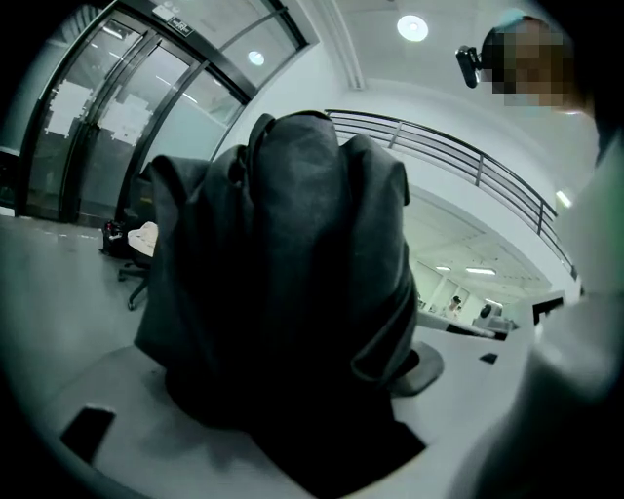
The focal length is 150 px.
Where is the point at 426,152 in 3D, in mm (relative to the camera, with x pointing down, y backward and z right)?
(-1525, -1724, 1823)

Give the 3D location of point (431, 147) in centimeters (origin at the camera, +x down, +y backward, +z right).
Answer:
(-161.9, -168.0, 192.0)

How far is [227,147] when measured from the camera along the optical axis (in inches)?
64.80

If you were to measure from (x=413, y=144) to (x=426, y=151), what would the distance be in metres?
0.24

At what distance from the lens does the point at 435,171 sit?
155.0 centimetres

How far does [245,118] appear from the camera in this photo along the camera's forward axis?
62.71 inches

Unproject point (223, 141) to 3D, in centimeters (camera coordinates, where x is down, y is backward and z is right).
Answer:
(-158.0, -169.9, -128.6)

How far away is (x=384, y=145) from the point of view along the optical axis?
2046 mm

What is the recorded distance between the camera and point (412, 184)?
170.4 centimetres

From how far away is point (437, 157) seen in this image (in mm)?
1649

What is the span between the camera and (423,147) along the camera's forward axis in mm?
1740

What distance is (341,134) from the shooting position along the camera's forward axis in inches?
94.90

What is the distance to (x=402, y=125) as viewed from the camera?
187.2cm
